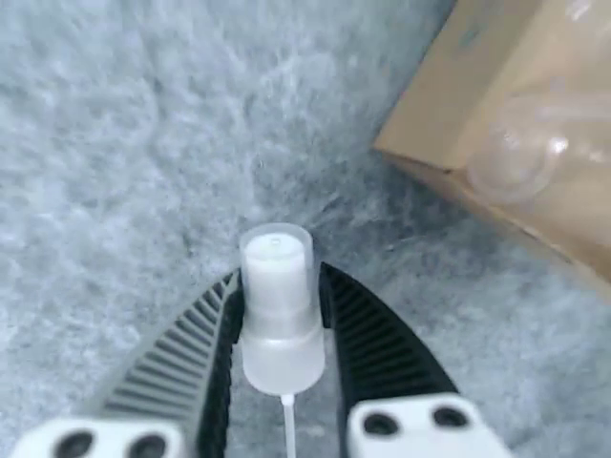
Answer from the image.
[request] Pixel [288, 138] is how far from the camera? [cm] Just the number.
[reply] 14.3
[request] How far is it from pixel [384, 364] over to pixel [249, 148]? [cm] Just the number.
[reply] 8.3
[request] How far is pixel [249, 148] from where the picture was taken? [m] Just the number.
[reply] 0.143
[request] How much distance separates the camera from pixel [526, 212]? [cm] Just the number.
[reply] 15.5
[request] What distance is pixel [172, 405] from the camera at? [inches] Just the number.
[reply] 3.3
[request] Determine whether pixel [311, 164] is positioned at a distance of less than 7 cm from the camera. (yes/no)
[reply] no
